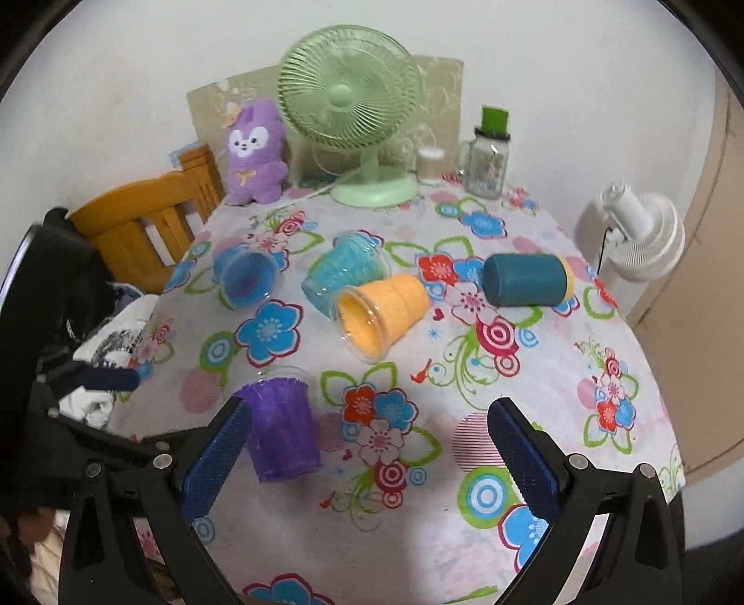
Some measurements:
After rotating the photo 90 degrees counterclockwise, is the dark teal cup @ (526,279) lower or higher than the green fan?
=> higher
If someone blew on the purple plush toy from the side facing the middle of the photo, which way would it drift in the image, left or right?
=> left
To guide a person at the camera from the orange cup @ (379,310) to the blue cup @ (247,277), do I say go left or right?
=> left
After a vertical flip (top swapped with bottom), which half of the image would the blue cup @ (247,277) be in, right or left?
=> left
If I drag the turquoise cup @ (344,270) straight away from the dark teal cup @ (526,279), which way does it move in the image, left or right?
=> left
